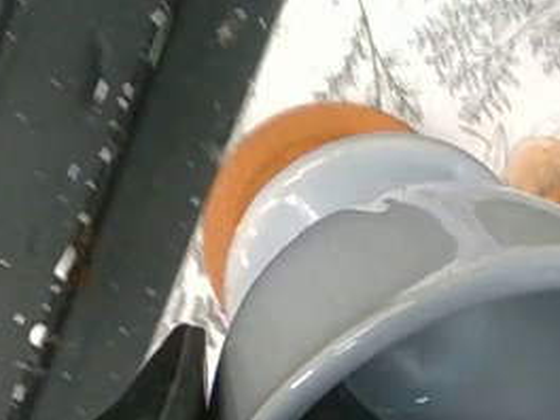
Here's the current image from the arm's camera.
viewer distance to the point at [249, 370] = 12 centimetres
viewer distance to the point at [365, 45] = 32 centimetres
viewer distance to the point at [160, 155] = 31 centimetres
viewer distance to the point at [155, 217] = 31 centimetres
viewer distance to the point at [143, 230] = 31 centimetres
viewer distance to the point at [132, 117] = 31 centimetres
